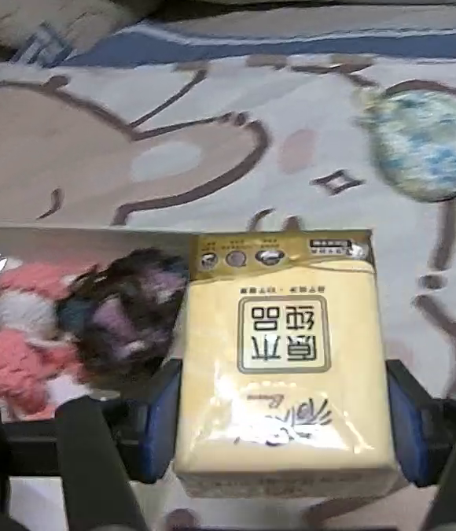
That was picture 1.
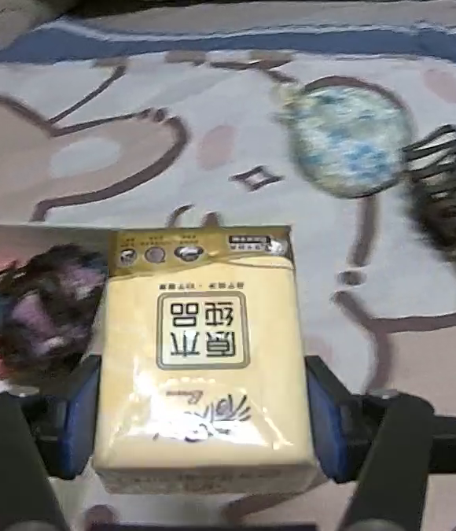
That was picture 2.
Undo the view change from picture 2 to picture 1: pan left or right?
right
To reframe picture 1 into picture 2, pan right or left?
right
